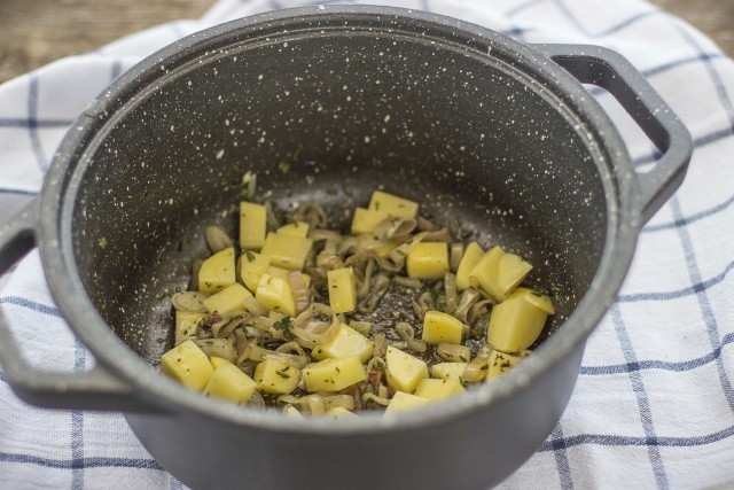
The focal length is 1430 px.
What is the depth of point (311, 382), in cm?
58.8
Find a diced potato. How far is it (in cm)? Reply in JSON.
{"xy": [517, 320], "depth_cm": 60.7}
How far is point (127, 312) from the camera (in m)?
0.630
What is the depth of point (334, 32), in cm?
62.6
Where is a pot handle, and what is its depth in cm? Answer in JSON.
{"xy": [639, 111], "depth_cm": 57.0}
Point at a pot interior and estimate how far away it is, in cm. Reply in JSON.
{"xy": [334, 156], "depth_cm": 68.6}
